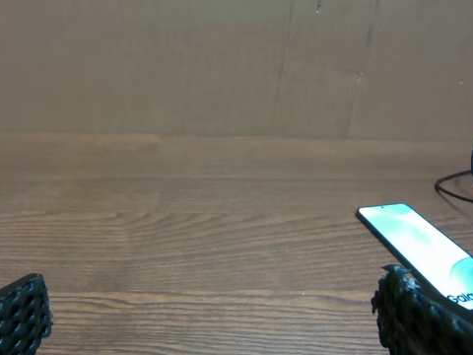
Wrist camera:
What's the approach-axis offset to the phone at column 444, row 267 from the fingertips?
About 18.1 cm
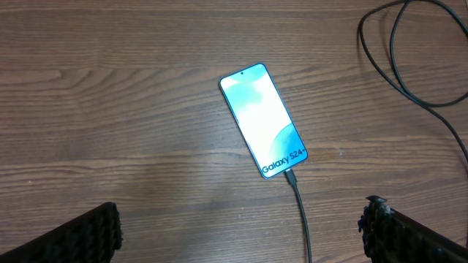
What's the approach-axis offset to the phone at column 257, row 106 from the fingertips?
About 25.4 cm
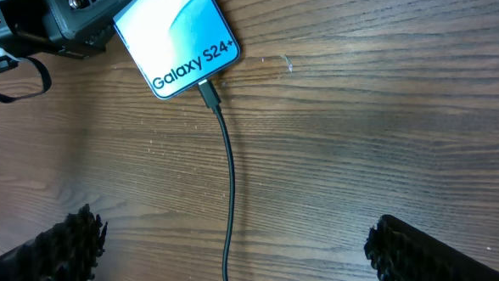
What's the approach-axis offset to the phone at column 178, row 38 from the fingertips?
About 15.0 cm
